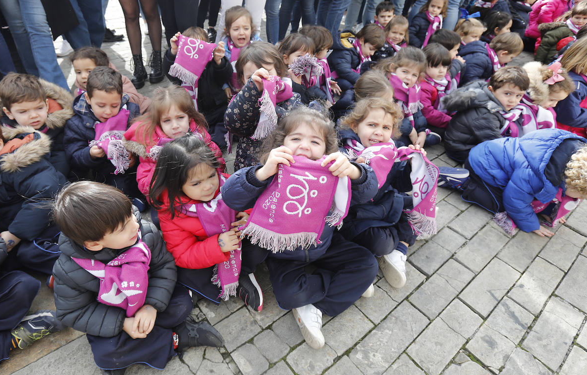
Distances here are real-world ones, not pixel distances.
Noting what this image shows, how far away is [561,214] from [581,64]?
78.0 inches

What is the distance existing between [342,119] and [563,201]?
6.18 ft

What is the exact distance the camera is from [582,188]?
2.44 meters

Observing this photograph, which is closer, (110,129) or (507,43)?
(110,129)

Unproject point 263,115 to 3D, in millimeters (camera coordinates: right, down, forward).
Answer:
(-191, -465, 2202)

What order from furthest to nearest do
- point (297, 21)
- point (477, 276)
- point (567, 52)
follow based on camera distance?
point (297, 21) → point (567, 52) → point (477, 276)

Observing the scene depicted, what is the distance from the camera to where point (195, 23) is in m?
3.60

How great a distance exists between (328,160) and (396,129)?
1.34 m

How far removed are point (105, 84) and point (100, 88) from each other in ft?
0.15

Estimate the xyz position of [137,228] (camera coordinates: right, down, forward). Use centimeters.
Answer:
(-77, 20, 170)

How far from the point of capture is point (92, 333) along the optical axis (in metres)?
1.66

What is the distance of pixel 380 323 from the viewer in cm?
213

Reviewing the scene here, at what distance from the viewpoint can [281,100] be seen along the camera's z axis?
7.96 feet

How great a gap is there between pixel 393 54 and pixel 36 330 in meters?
4.33

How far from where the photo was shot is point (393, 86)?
3.36 metres

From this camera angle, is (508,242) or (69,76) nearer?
(508,242)

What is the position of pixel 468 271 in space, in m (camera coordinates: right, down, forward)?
(1.26, 0.60, 2.50)

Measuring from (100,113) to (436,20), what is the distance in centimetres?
473

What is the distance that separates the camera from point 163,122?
2.33 m

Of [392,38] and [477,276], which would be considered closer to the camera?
[477,276]

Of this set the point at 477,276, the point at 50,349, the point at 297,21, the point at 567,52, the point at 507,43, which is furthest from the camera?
the point at 297,21

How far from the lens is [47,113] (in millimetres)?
2469

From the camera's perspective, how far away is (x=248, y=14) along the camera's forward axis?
3268 millimetres
